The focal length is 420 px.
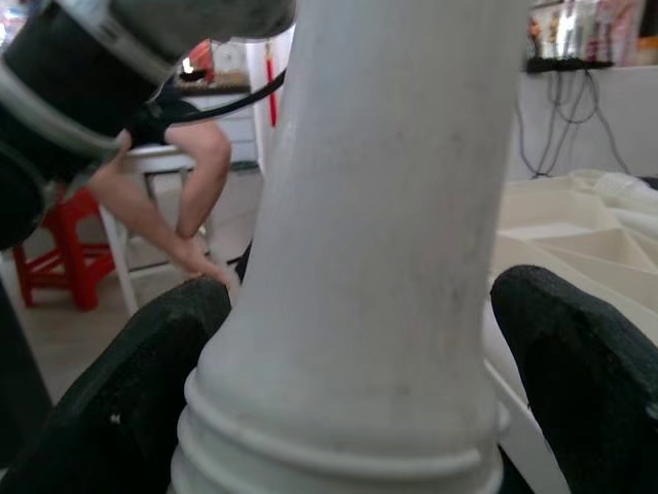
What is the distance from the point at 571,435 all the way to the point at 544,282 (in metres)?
0.03

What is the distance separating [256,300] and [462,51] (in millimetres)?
48

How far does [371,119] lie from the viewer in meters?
0.06

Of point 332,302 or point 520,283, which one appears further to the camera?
point 520,283

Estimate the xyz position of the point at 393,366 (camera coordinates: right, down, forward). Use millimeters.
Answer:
(8, 17, 56)

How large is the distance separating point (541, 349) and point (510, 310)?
13mm

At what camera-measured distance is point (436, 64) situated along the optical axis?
2.40 inches

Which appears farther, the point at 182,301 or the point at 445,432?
the point at 182,301

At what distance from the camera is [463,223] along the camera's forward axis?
0.202 ft

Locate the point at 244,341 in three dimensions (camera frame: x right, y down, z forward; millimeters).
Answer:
(-13, 15, 61)

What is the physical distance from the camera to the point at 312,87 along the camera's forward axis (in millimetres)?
66

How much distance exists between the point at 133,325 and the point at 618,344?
7.9cm

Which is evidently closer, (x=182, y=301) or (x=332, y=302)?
(x=332, y=302)

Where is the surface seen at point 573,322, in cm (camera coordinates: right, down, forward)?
(4.1, 1.4, 7.0)

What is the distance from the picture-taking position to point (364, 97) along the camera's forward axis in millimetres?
62

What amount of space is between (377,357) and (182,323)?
0.04 meters

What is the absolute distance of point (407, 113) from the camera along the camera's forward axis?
2.42 inches

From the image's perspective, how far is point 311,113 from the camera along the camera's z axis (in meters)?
0.07

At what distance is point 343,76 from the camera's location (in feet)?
0.21

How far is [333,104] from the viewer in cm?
6.4
